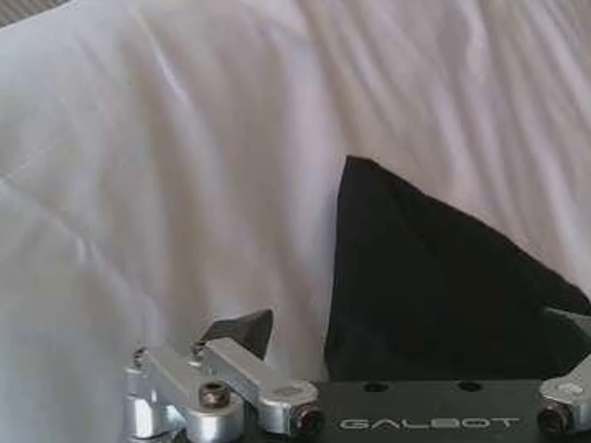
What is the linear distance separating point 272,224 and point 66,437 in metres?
0.121

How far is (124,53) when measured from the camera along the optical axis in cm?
26.9

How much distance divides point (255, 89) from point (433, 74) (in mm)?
201

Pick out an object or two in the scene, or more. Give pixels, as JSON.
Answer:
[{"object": "shirt", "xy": [422, 285]}]

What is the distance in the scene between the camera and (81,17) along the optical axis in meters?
0.287

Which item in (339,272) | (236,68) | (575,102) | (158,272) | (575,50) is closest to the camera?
(158,272)

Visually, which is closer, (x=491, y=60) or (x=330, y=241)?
(x=330, y=241)

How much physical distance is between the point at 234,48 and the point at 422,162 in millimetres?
135

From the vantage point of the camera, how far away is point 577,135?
60.6 cm

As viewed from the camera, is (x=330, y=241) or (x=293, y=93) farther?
(x=293, y=93)

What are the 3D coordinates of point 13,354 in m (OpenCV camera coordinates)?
(-0.068, 0.032, 0.171)

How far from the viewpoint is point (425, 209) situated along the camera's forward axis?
336mm

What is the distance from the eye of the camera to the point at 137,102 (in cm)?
25.5

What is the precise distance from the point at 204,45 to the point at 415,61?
0.204m

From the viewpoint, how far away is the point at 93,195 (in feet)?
0.710

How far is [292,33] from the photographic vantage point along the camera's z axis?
0.361m

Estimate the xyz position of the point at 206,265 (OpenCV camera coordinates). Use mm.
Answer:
(-30, 15, 235)

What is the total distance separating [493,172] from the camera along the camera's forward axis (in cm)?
44.7
